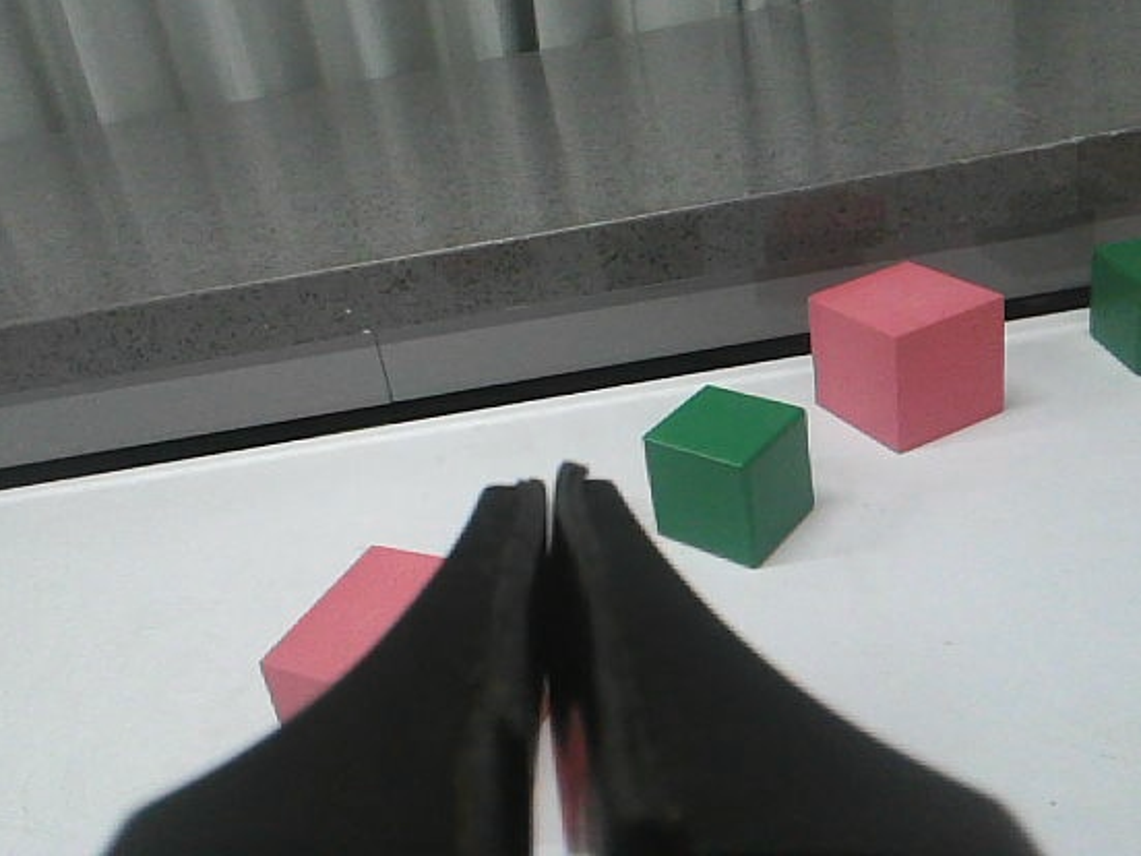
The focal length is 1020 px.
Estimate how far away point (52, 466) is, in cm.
56.5
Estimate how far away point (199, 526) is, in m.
0.49
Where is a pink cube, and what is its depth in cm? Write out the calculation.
Position in the image: (350, 631)
Opposite edges: (271, 697), (416, 553)
Span in pixels = √((416 − 271)² + (697 − 553)²) = 204 px
True span ≈ 6.2 cm
Distance from the camera = focal length × true span / span in pixels = 1020 × 6.2 / 204 = 31.0 cm
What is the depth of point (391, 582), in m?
0.33
